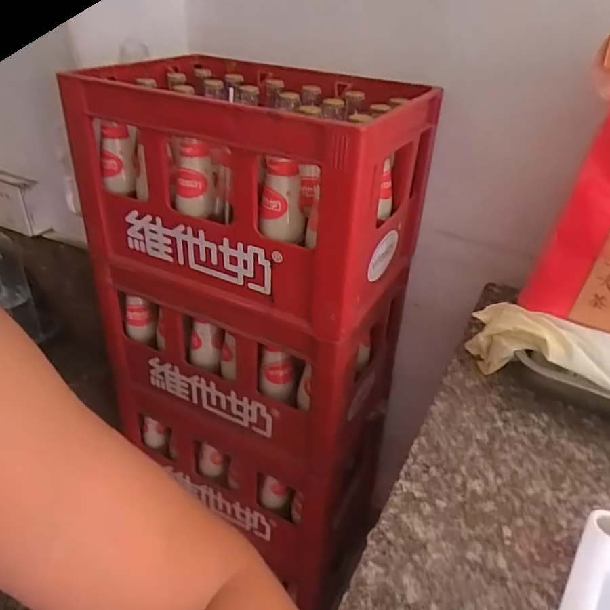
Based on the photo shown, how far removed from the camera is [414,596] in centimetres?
37.1

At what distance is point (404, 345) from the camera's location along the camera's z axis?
0.893 metres

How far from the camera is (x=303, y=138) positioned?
51.5 cm

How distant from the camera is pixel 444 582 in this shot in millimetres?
380

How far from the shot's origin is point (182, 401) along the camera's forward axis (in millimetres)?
834

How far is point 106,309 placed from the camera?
813 millimetres

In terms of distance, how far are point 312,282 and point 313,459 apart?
283mm

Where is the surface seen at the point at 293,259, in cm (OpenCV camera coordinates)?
(-1.4, -5.3, 59.9)

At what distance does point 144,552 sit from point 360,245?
383 millimetres

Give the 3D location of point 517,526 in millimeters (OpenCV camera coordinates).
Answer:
(174, 182, 420)

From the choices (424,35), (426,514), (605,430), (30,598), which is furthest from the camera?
(424,35)

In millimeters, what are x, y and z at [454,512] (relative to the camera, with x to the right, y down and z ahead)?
(125, 174, 430)

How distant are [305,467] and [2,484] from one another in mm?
553

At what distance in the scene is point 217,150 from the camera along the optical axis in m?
0.609

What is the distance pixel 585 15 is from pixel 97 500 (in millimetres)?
952

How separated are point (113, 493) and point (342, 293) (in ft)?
1.192

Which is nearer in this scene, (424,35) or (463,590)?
(463,590)

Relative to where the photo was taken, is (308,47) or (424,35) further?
(424,35)

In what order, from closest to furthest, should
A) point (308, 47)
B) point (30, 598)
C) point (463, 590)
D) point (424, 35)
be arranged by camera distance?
point (30, 598) → point (463, 590) → point (308, 47) → point (424, 35)

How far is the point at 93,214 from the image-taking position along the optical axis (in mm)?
727

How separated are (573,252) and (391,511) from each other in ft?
1.087

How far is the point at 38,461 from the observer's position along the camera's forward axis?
242 millimetres

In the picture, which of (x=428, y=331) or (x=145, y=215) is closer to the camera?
(x=145, y=215)
